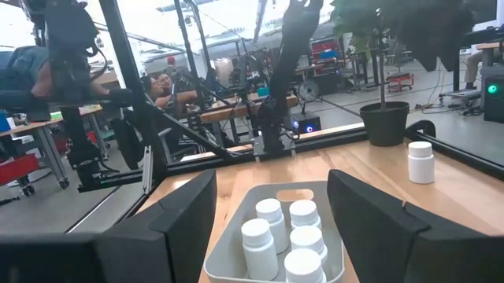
Prompt: Suppose a detector swapped the horizontal pixel positions of the bottles located at column 281, row 234 and the lone bottle located at column 420, row 160, with x growing rightward. Would the x-value it gives the bottles located at column 281, row 234 be too small or too large?
Response: Too large.

Prompt: Which way should the black pot located at column 385, row 123 slide to get farther from the centre of the photo, right or left?
Response: Right.

Prompt: Reading this image like a line of English text, which would you reach first, the lone bottle located at column 420, row 160 or the bottles located at column 281, row 234?
Response: The bottles.

Prompt: The black pot located at column 385, row 123 sits toward which compass direction, west or east, if this photo was taken with the camera level and looking north?
Response: East.

